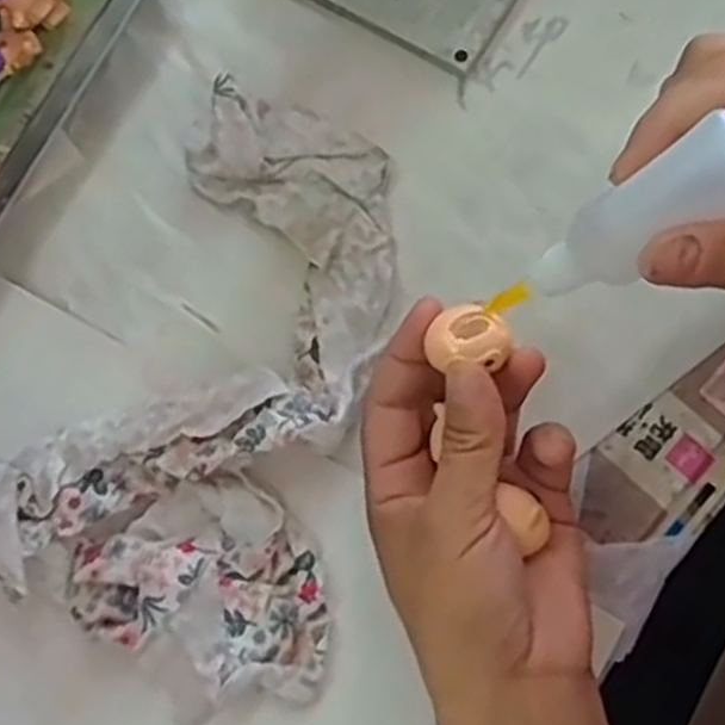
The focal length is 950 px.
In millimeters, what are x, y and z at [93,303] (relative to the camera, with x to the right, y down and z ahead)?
(-115, -26, 417)

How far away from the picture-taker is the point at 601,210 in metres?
0.284

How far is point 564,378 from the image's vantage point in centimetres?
39.0

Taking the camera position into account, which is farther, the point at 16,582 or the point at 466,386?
the point at 16,582

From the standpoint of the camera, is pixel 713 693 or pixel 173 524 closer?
pixel 173 524

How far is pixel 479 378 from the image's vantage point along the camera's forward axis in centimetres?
32.7

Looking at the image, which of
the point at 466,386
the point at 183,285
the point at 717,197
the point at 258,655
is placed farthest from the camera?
the point at 183,285

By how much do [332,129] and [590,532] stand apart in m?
0.201

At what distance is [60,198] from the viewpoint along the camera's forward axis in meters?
0.427

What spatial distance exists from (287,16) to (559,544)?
26.1cm

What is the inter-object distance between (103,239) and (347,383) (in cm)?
13.1

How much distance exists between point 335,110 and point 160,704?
0.253 metres

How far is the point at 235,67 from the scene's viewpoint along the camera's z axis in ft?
1.402

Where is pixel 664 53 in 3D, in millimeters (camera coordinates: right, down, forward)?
(132, -135, 401)

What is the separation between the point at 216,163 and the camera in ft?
1.356

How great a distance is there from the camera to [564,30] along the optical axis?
1.351 feet

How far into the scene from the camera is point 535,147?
0.407 meters

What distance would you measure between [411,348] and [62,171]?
190mm

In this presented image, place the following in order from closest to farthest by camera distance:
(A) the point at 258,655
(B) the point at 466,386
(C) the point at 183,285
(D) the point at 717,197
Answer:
1. (D) the point at 717,197
2. (B) the point at 466,386
3. (A) the point at 258,655
4. (C) the point at 183,285

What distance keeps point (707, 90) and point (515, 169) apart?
14.1cm

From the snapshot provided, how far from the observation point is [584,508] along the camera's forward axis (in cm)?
38.3

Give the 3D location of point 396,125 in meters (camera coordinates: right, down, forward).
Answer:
(0.015, -0.104, 0.411)

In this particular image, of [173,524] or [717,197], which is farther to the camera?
[173,524]
